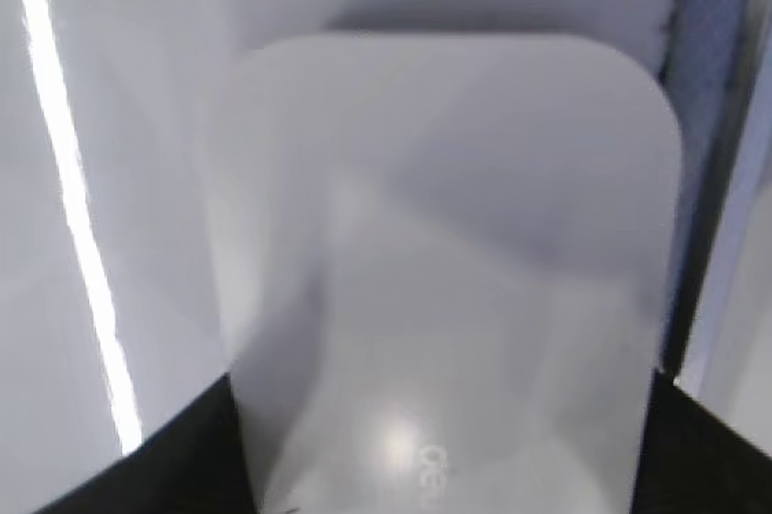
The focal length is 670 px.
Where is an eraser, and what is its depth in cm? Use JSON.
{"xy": [440, 263], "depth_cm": 9.0}
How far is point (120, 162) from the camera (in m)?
0.119
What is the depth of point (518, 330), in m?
0.093
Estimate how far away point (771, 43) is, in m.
0.102
